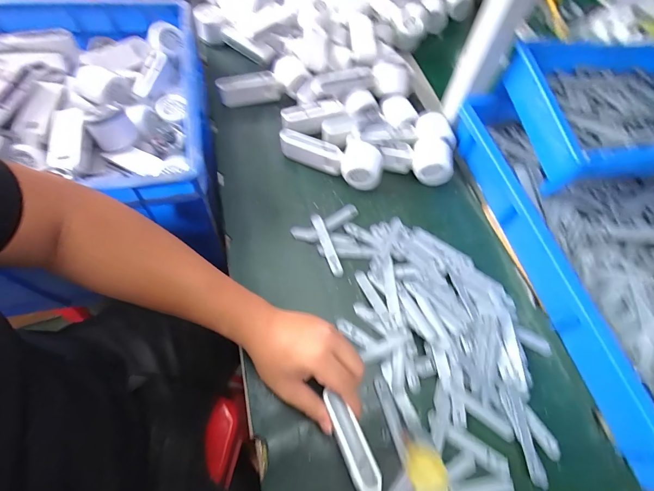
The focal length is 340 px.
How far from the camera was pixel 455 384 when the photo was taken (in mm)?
410

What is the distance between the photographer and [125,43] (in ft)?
1.908

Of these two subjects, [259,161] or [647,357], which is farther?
[259,161]

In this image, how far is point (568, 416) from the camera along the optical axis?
40.4 centimetres

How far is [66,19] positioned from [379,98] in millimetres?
567

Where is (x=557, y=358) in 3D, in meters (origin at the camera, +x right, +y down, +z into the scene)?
(0.298, 0.146, 0.437)

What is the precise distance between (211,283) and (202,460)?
270mm

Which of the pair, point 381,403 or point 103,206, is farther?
point 381,403

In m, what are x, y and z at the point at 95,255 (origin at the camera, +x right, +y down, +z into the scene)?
(-0.223, 0.010, 0.326)

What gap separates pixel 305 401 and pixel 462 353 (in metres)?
0.204

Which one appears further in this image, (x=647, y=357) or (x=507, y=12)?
(x=507, y=12)

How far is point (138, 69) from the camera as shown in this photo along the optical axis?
22.94 inches

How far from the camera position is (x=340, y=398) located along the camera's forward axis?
353 mm

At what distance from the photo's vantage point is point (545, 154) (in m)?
0.533

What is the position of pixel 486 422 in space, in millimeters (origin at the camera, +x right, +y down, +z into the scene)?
(186, 206, 395)

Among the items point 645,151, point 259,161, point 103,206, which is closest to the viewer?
point 103,206

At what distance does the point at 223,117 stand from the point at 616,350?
65.7cm

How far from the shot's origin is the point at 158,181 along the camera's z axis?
0.422m

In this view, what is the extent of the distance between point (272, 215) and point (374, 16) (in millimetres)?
541

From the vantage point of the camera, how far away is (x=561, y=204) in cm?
46.9

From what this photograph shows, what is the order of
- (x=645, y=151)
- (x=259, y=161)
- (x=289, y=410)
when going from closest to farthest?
(x=289, y=410), (x=645, y=151), (x=259, y=161)

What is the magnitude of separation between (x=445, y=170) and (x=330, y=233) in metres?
0.220

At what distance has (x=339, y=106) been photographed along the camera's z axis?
0.587 meters
